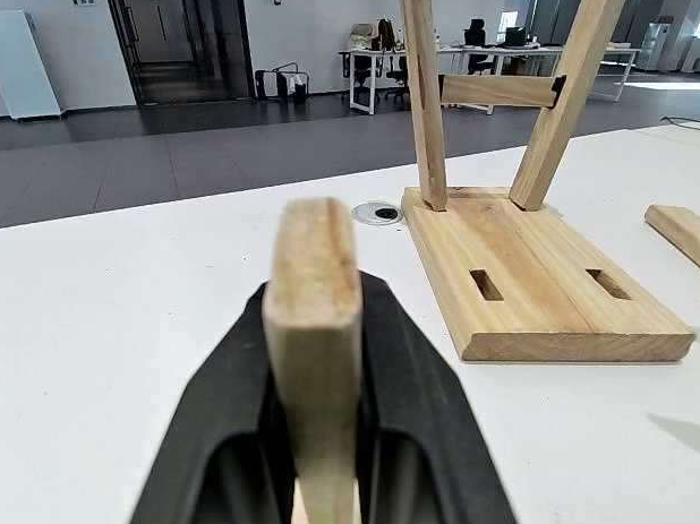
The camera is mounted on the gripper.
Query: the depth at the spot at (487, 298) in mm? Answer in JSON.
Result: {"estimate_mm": 252}
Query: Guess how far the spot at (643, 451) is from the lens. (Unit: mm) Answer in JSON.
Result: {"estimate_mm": 161}
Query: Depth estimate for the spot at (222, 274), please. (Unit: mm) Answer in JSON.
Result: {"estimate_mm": 284}
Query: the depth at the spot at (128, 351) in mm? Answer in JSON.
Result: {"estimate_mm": 210}
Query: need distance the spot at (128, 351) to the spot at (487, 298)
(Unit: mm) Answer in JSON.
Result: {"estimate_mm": 243}
